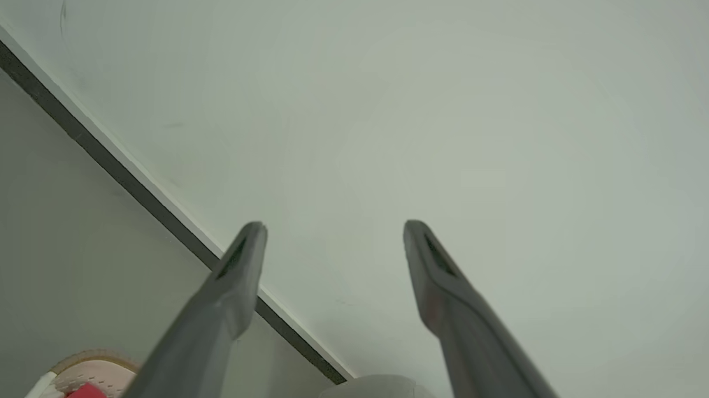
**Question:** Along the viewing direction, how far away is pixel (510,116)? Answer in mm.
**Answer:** 669 mm

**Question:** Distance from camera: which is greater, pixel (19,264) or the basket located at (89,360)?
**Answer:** Pixel (19,264)

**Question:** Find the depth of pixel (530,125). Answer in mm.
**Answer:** 678 mm

